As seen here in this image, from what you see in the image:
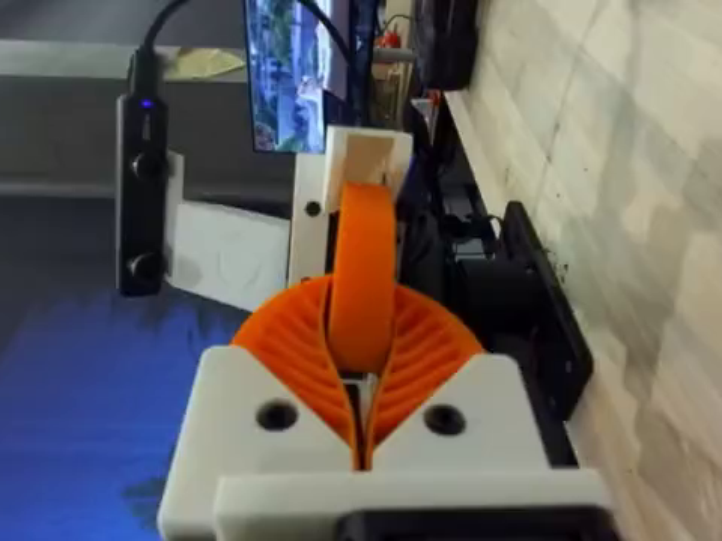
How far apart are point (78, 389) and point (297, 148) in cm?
159.3

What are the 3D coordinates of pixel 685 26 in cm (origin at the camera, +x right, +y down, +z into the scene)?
(16.3, -12.4, 28.0)

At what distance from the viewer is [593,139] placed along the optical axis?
37.4cm

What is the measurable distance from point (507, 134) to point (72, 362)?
2552 millimetres

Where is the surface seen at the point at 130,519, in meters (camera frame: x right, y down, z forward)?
(-0.887, 0.957, 2.096)

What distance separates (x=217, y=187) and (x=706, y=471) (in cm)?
337.2

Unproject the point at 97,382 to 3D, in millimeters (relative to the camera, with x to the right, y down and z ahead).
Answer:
(-1208, 513, 2483)

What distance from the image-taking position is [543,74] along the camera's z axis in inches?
18.24

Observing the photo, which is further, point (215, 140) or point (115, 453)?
point (215, 140)

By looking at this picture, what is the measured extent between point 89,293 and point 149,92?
2.821m

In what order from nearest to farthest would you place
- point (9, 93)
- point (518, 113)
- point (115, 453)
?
1. point (518, 113)
2. point (115, 453)
3. point (9, 93)

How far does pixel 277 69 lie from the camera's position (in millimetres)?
1556

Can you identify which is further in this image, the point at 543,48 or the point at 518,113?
the point at 518,113

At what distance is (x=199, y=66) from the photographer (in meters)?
3.098

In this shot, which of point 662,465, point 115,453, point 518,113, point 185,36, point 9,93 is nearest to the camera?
point 662,465

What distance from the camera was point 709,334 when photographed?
25.9 centimetres

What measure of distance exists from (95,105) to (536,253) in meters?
3.127

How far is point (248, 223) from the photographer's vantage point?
1.082 feet

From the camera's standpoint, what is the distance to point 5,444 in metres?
2.241

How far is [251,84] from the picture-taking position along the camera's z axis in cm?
159.5

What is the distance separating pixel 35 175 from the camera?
126.90 inches

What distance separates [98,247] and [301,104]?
1.991 m

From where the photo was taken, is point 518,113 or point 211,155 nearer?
point 518,113
